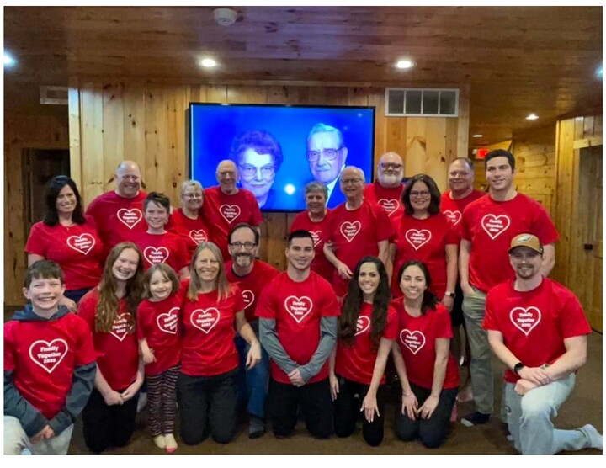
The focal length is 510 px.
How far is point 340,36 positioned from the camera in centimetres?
289

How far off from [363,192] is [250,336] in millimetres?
1085

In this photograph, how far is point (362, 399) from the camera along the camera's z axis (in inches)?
99.6

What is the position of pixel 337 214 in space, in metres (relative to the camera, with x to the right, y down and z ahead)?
(0.20, -0.12, 3.00)

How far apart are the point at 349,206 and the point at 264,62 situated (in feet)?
4.05

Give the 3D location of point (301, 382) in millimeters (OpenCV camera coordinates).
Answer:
(-6, 717, 2453)

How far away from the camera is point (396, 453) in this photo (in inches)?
94.5

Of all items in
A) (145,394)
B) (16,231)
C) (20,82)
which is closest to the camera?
(145,394)

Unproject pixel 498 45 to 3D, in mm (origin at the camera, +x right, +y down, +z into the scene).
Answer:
(1157, -1112, 3004)

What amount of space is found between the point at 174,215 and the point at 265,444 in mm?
1430

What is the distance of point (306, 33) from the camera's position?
2.83 meters

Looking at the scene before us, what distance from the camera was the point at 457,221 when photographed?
2969 millimetres

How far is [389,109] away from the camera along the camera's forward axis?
406 cm

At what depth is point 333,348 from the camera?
2510 mm

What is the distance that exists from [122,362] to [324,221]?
1354 mm

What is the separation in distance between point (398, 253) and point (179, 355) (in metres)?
1.30

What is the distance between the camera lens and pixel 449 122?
4098 millimetres

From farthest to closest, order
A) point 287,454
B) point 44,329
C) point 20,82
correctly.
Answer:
point 20,82 → point 287,454 → point 44,329

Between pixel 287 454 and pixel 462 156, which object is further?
pixel 462 156

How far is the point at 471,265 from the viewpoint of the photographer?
269 centimetres

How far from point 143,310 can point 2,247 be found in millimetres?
728

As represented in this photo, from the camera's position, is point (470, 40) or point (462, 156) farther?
point (462, 156)

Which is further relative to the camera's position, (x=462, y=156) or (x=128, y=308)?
(x=462, y=156)
